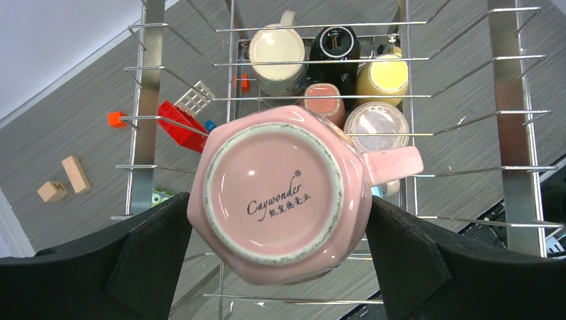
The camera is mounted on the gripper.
Which horizontal direction in the image must a gripper holding the yellow cup at pixel x=384, y=75 go to deliver it to the pink cup at pixel x=277, y=210, right or left? left
After a horizontal mirror of the image, is the pink cup at pixel x=277, y=210 found to the left or right of the yellow cup at pixel x=384, y=75? right
With y measured upward from the image's bottom edge, is the y of the pink cup at pixel x=277, y=210 less than the y of the yellow cup at pixel x=384, y=75? yes
